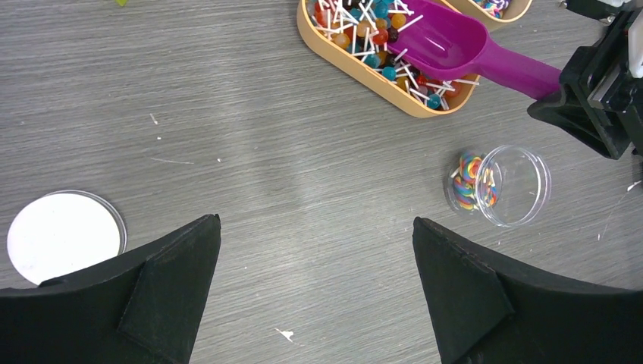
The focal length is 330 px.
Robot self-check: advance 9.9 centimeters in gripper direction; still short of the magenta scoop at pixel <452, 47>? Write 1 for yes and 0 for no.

1

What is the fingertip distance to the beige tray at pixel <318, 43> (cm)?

The gap is 21.9 centimeters.

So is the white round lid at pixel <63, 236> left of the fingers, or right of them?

Easy: left.

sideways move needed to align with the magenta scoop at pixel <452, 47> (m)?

My estimate is 0.125 meters right.

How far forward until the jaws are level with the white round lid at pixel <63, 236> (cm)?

6.0 centimeters ahead.

